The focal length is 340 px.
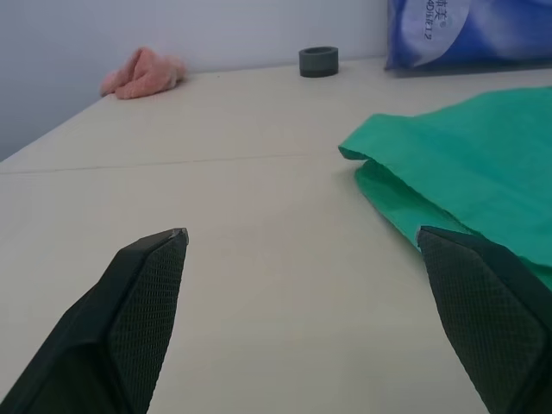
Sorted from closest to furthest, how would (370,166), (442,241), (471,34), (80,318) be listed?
(80,318), (442,241), (370,166), (471,34)

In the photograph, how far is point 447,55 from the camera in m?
0.460

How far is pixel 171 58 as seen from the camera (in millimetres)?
574

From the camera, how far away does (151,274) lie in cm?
7.5

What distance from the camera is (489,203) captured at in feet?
0.643

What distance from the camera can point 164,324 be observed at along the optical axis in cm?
8.3

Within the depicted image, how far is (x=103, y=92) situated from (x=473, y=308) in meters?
0.686

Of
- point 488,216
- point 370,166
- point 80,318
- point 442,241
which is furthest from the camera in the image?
point 370,166

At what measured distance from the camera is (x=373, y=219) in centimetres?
22.4

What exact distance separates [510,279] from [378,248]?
0.450 ft

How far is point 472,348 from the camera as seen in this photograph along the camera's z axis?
7.4cm

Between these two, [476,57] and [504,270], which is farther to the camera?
[476,57]

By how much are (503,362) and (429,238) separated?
0.120 ft

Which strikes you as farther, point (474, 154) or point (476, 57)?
point (476, 57)

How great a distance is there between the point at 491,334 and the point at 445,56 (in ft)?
1.626

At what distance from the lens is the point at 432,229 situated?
0.314 feet

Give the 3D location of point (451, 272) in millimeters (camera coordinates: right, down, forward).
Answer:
(43, 16, 82)

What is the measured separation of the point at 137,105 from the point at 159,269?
20.28 inches

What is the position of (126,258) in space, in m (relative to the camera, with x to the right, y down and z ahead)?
(-0.033, 0.011, 0.074)

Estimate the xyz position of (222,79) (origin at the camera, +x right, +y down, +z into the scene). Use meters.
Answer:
(-0.094, -0.228, 0.597)

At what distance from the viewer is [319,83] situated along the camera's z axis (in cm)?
51.3

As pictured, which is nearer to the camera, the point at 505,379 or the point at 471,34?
the point at 505,379

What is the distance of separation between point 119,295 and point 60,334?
1.1cm
